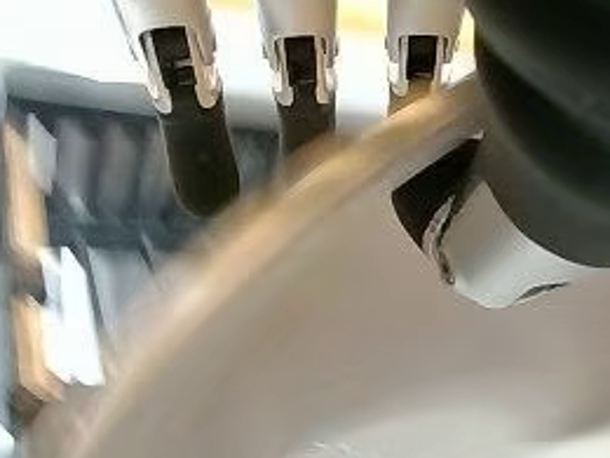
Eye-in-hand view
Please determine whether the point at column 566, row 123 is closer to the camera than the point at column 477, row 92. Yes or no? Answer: Yes.
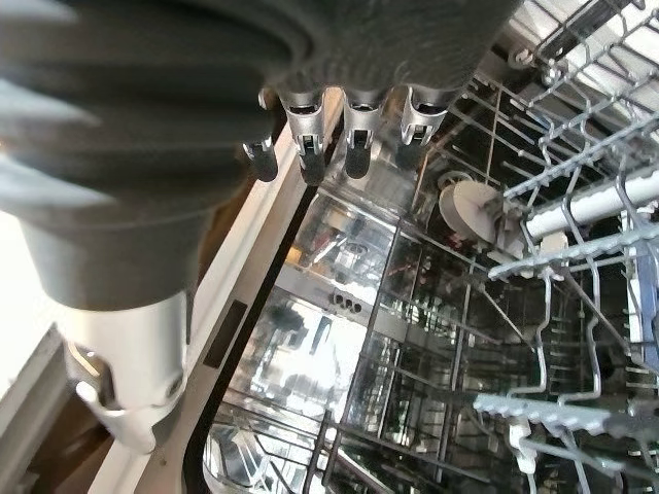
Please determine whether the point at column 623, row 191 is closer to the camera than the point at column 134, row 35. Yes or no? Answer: No.
